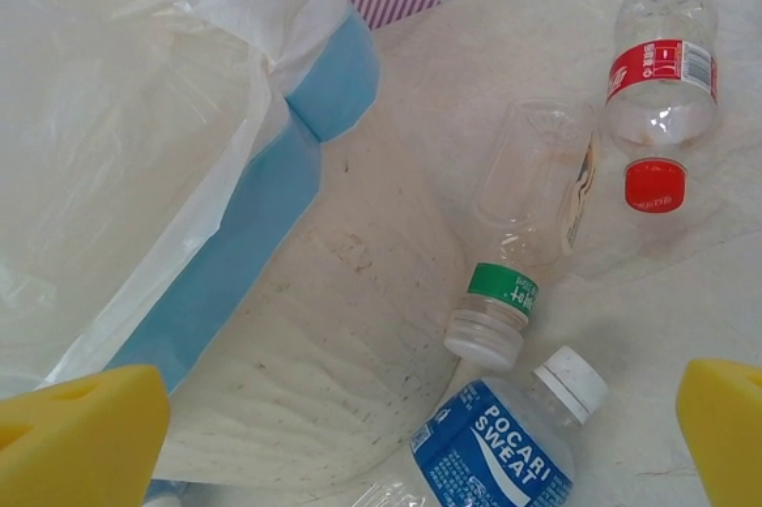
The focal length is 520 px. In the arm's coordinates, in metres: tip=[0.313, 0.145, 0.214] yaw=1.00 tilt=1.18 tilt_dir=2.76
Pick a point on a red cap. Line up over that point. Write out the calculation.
Red cap: at (655, 180)
Going straight down, the gripper lands: below the picture
Error right in the picture ≈ 0.069 m
Error up in the picture ≈ 0.148 m
Picture right, in the arm's axes = (cos(yaw), sin(yaw)) = (cos(1.00), sin(1.00)) = (0.540, 0.841)
Picture up, in the arm's axes = (-sin(yaw), cos(yaw)) = (-0.841, 0.540)
Move = error right · picture right + error up · picture up = 0.069 · (0.540, 0.841) + 0.148 · (-0.841, 0.540) = (-0.087, 0.138) m
New position = tip + move = (0.313, 0.145) + (-0.087, 0.138) = (0.226, 0.283) m
Length of the move = √((-0.087)² + 0.138²) = 0.163 m
Lined up to begin with (within 0.02 m)? 0.163 ≥ 0.02, so no
